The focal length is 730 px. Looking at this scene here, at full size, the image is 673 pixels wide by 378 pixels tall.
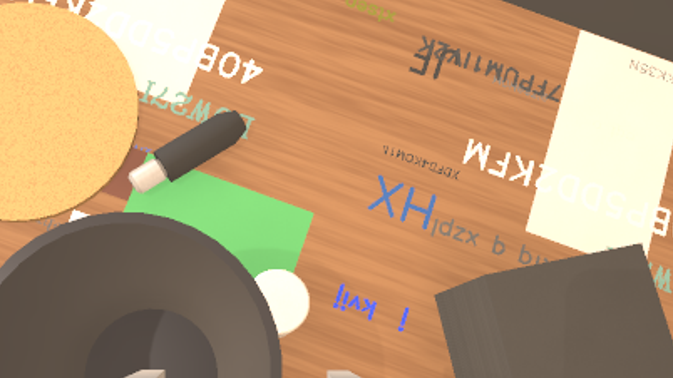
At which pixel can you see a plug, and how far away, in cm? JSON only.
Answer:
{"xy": [190, 151], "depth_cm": 28.9}

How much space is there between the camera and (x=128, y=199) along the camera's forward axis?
11.57 inches

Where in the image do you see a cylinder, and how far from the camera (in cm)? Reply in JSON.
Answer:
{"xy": [285, 298], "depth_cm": 26.5}

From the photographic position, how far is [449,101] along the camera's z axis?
0.33 m

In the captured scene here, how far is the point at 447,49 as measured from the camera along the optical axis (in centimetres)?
33.6

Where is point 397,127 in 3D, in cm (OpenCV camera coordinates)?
(2.6, -2.6, 32.2)

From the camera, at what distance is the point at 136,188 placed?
0.29 meters

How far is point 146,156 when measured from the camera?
300 millimetres

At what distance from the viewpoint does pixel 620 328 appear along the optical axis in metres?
0.25

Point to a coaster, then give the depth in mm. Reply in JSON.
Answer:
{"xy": [20, 112], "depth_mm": 292}

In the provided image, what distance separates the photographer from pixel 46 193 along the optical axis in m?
0.28

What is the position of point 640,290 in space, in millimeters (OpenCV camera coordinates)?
(102, 34, 259)

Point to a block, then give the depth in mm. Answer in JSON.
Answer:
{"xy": [563, 348], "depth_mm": 249}

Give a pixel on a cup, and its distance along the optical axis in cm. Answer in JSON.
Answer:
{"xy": [107, 321], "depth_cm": 27.1}

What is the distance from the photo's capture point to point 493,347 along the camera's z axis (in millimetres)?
256
